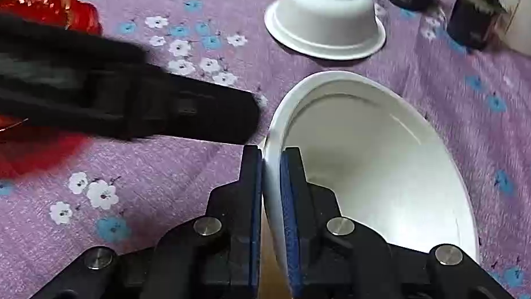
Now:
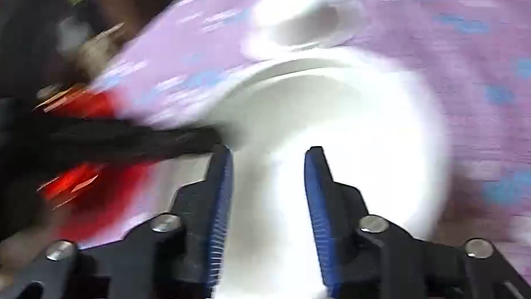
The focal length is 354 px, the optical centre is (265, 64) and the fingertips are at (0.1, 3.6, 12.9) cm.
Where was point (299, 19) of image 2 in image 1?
[332, 17]
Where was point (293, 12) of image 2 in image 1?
[329, 7]
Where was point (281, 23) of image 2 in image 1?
[309, 12]
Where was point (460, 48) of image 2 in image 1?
[480, 120]
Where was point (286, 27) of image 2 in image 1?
[312, 18]
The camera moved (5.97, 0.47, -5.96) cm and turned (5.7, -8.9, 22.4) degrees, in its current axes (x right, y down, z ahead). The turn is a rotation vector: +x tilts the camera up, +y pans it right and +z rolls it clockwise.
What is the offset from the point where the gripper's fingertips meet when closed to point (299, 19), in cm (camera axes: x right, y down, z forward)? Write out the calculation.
In image 1: (332, 17)
Lens distortion: small
Without the rotation = (332, 17) rotated by (-5.7, 8.9, -22.4) degrees = (371, 17)
Shift in x = 371 - 299 = 72 px
Pixels from centre = 371 - 265 = 106 px
Depth = (focal length · move right - pixels from centre · move ahead) / shift = (354 · 5.97 - 106 · (-5.96)) / 72 = (2113.38 - (-631.76)) / 72 = 2745.14 / 72 = 38.1 cm
Right of the camera = (x - centre x) · depth / focal length = (299 - 265) · 38.1 / 354 = 3.7 cm
Down from the camera = (y - centre y) · depth / focal length = (19 - 64) · 38.1 / 354 = -4.8 cm
Offset = (right, down, depth) - fingertips = (3.7, -4.8, 38.1) - (0.1, 3.6, 12.9) = (3.6, -8.4, 25.2) cm
Between the fingers? no
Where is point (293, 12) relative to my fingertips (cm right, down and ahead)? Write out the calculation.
In image 1: (329, 7)
Lens distortion: small
Without the rotation = (329, 7) rotated by (-5.7, 8.9, -22.4) degrees = (364, 9)
Shift in x = 364 - 293 = 71 px
Pixels from centre = 364 - 265 = 99 px
Depth = (focal length · move right - pixels from centre · move ahead) / shift = (354 · 5.97 - 99 · (-5.96)) / 71 = (2113.38 - (-590.04)) / 71 = 2703.42 / 71 = 38.1 cm
Right of the camera = (x - centre x) · depth / focal length = (293 - 265) · 38.1 / 354 = 3.0 cm
Down from the camera = (y - centre y) · depth / focal length = (12 - 64) · 38.1 / 354 = -5.6 cm
Offset = (right, down, depth) - fingertips = (3.0, -5.6, 38.1) - (0.1, 3.6, 12.9) = (2.9, -9.2, 25.2) cm
Between the fingers? no
